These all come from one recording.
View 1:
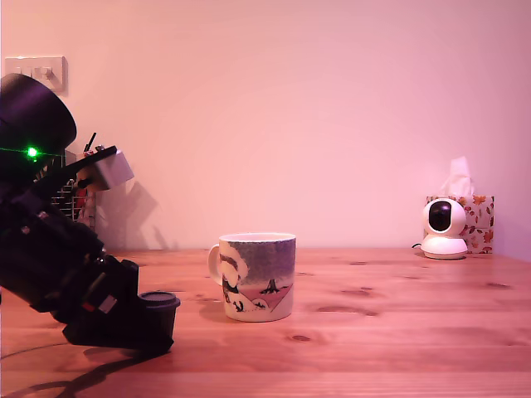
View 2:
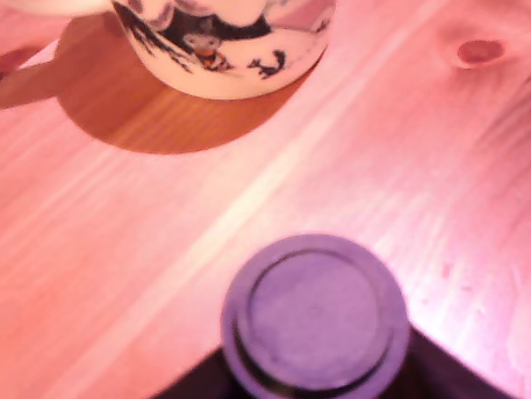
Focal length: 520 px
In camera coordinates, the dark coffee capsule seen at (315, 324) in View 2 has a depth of 9cm.
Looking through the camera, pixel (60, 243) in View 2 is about 15cm away.
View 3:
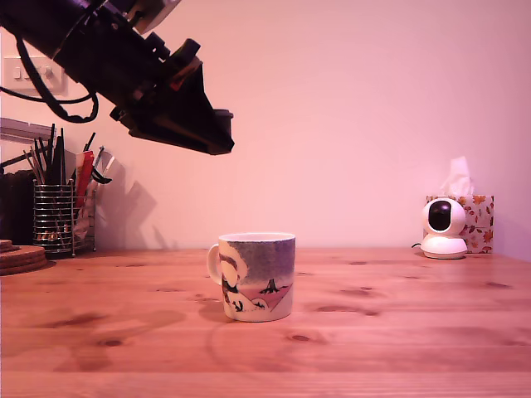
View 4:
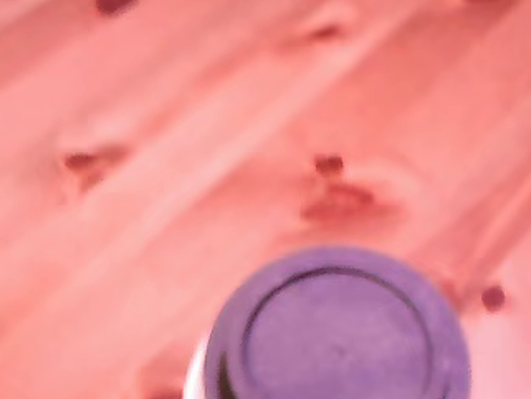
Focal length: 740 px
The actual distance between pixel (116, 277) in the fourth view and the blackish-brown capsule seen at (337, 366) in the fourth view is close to 27cm.
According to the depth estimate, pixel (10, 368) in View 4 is 32cm from the camera.
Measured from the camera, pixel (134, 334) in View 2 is 14cm away.
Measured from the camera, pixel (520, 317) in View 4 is 33cm away.
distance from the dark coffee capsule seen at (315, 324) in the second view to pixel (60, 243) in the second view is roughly 9cm
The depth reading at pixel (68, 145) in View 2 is 17cm.
